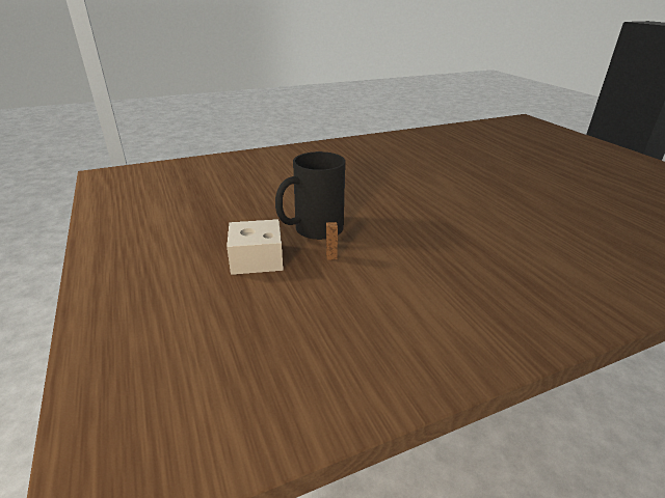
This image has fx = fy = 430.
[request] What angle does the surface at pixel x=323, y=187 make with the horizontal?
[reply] 90°
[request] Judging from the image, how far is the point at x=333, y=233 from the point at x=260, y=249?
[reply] 9.5 cm
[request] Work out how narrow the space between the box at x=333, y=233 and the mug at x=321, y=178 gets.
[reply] 4.3 cm
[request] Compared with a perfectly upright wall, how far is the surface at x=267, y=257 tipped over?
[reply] 0°
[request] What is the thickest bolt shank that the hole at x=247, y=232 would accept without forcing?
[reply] 2.0 cm
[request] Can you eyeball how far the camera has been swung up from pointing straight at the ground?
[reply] 58°
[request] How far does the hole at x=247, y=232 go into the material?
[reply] 0.6 cm
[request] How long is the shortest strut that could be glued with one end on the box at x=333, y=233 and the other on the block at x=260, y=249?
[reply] 6.0 cm
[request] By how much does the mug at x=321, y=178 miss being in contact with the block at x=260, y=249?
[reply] 0.9 cm
